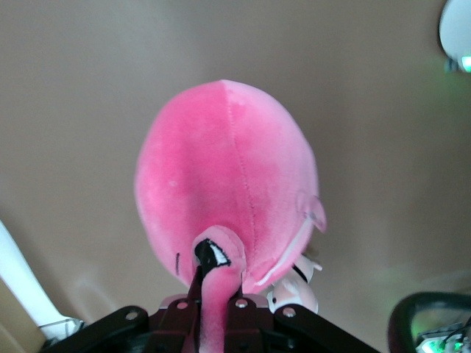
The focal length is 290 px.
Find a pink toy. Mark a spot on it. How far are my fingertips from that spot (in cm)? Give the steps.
Where the fingertips would meet: pixel (218, 281), depth ≈ 16.4 cm
Pink toy: pixel (226, 174), depth ≈ 18.3 cm
Ahead = object depth - fingertip depth = 18.3 - 16.4 = 1.9 cm
Right of the fingertips ≈ 0.4 cm
Down from the fingertips ≈ -6.2 cm
Straight-line distance = √(ahead² + right² + down²) = √(1.9² + 0.4² + (-6.2)²) = 6.5 cm
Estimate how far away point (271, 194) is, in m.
0.179
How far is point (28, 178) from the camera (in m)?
0.558
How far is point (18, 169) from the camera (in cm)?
54.9
